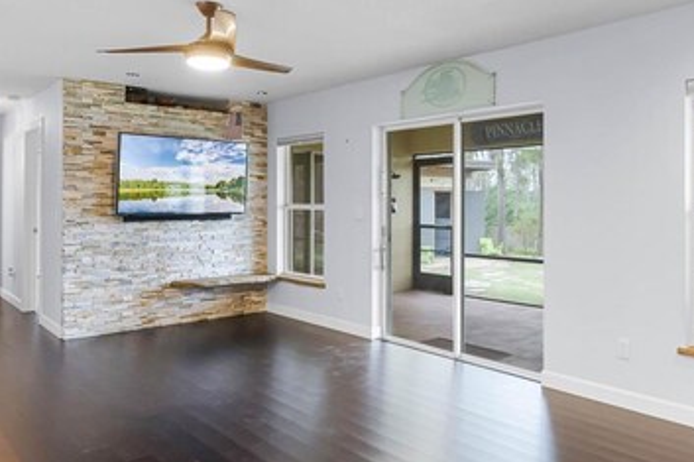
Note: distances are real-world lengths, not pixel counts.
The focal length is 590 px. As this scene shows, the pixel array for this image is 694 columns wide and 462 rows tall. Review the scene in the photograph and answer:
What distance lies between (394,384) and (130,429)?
1.84 metres

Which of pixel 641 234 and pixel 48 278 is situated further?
pixel 48 278

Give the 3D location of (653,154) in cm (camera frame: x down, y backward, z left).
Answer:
(-51, -373, -202)

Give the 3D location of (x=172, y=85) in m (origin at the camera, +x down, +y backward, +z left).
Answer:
(-1.57, -6.43, 1.85)

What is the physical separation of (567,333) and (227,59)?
9.89ft

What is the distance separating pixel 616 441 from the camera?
3422 mm

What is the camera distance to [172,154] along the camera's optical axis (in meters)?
6.62

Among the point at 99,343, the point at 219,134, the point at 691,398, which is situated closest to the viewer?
the point at 691,398

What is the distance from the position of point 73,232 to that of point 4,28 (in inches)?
92.9

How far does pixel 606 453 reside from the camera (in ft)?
10.7

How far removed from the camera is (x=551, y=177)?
435 centimetres

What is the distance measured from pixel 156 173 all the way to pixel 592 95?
454 cm

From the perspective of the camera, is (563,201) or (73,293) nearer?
(563,201)

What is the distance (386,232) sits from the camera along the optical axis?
20.0 ft

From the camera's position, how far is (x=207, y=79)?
6.10 meters

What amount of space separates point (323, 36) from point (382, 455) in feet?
9.60

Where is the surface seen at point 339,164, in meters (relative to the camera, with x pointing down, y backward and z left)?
(-0.74, -6.44, 0.07)

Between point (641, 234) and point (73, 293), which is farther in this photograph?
point (73, 293)

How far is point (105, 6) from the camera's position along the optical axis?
12.5ft

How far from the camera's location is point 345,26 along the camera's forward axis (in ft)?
13.6

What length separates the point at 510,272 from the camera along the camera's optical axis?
572 cm

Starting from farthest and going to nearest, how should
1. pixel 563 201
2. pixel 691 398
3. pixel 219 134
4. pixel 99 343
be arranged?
pixel 219 134
pixel 99 343
pixel 563 201
pixel 691 398

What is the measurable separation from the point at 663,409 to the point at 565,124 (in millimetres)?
2042
